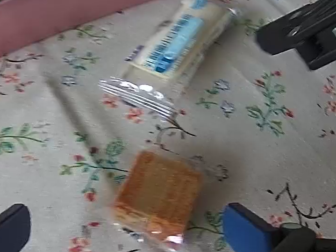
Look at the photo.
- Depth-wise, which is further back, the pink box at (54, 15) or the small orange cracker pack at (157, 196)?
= pink box
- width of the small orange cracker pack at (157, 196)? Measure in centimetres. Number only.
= 3.6
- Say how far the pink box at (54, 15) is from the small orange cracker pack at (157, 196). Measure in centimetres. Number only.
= 14.7
